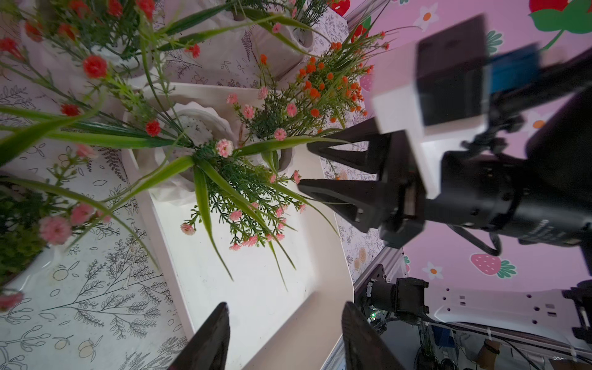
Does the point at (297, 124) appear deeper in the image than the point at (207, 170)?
yes
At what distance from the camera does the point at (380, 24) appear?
66.1 centimeters
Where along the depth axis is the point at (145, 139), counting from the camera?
14.5 centimeters
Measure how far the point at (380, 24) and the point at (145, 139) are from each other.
80.0 centimeters
